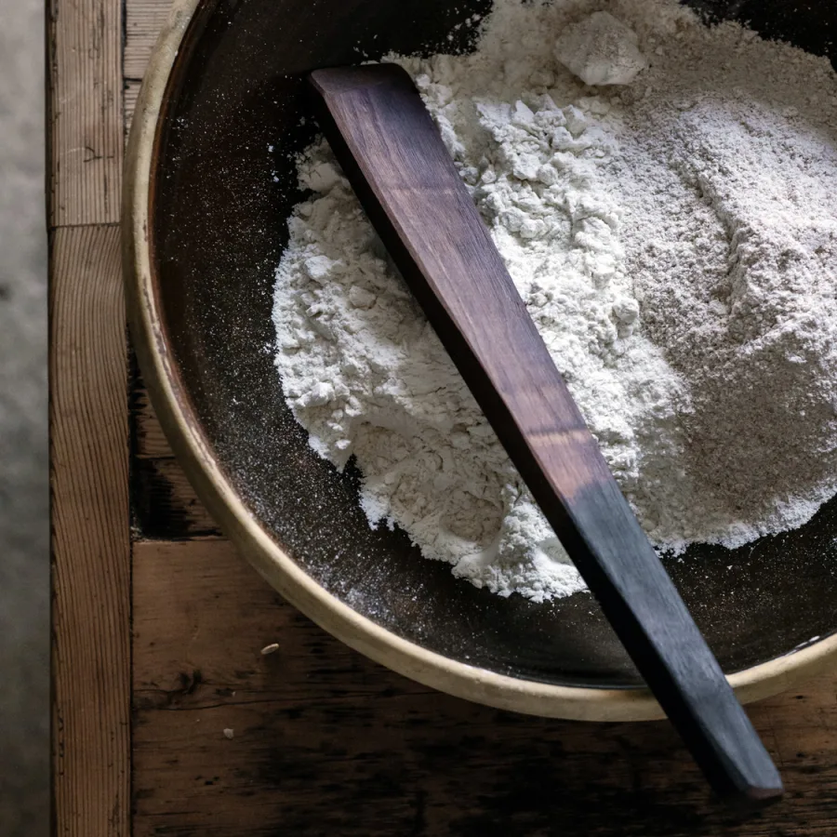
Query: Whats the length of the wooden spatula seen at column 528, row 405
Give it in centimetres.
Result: I'd put the wooden spatula seen at column 528, row 405 at 29.0 centimetres.
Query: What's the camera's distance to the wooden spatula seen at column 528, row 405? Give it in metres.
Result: The camera is 0.437 metres from the wooden spatula seen at column 528, row 405.
